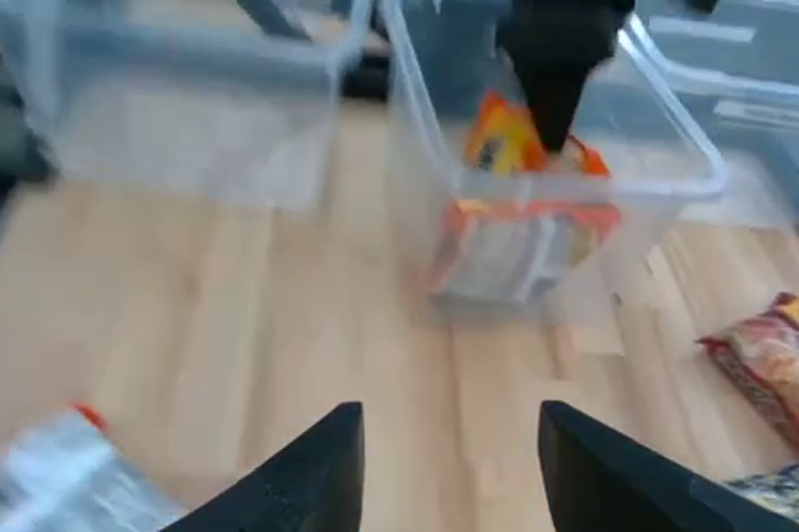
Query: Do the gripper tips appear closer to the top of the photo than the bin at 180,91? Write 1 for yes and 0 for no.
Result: 0.
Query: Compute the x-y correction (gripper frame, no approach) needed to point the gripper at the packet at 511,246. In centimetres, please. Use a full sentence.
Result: In gripper coordinates, pointing the fingers straight at the packet at 511,246 calls for a shift of 5.9 cm to the right and 2.8 cm down.
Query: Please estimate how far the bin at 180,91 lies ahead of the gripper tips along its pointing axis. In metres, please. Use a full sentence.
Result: The remaining forward travel before the fingers are even with the bin at 180,91 is 0.319 m.
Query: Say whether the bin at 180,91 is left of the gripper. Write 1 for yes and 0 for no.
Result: 1
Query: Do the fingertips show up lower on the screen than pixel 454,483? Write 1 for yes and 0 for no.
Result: 0.
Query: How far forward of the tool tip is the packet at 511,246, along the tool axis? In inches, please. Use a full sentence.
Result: The fingertips would come level with the packet at 511,246 after a forward move of 10.6 in.
